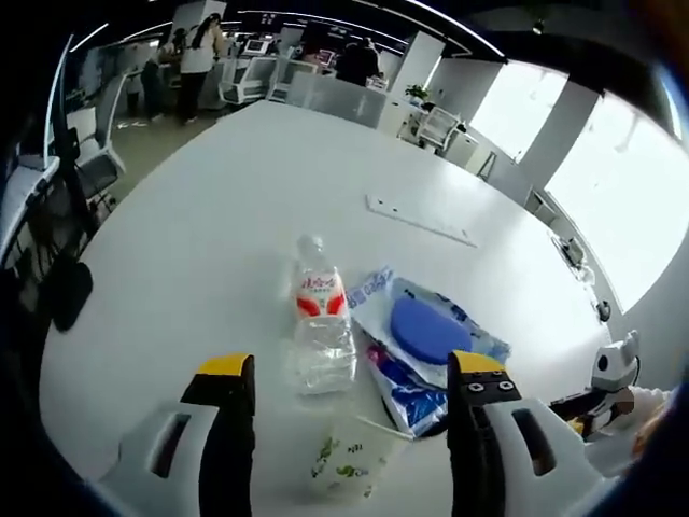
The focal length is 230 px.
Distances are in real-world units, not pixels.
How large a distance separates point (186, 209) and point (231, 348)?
8.97 inches

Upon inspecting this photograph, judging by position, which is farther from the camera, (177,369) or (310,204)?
(310,204)

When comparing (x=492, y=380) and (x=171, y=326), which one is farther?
(x=171, y=326)

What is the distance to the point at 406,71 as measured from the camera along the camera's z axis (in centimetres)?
384.5

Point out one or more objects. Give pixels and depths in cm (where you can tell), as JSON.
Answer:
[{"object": "clear water bottle", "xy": [320, 318]}, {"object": "white paper cup", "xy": [350, 465]}, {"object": "white table", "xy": [194, 237], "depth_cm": 25.6}, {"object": "long flat white strip", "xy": [420, 218], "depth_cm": 47.0}]

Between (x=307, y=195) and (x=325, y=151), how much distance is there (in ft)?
0.719

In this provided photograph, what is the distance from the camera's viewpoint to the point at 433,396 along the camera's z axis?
19.9 centimetres

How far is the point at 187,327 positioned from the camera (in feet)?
0.610

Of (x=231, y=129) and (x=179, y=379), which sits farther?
(x=231, y=129)

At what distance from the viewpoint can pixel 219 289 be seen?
0.750 feet

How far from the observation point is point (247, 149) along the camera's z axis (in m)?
0.437

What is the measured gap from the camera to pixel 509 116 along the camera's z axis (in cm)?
243.2

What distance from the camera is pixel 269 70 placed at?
1.835 metres

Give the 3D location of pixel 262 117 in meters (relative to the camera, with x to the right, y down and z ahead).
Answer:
(-0.283, -0.441, 0.590)

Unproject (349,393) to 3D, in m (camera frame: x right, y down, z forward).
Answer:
(-0.002, 0.142, 0.205)

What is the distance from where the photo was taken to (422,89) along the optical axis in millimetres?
2659

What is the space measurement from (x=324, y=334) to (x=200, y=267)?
17.4 cm

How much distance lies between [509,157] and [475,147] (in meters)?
0.555
